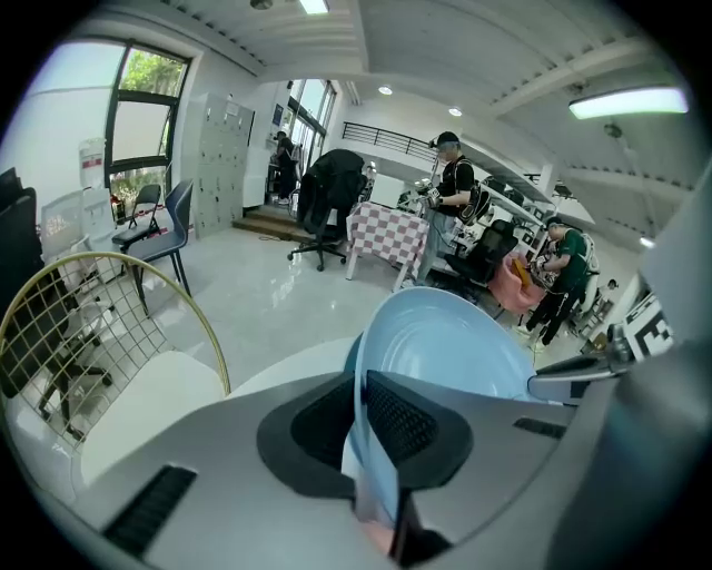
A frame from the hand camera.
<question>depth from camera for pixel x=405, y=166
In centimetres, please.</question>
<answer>565.8 centimetres</answer>
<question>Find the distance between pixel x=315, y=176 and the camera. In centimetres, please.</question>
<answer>115.9 centimetres</answer>
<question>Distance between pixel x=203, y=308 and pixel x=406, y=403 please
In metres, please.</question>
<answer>1.371 metres</answer>
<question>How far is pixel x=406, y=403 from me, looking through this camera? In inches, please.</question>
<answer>3.1 inches</answer>
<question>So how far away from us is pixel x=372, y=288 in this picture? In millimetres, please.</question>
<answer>1644 millimetres</answer>
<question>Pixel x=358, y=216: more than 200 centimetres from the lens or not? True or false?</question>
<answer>false</answer>
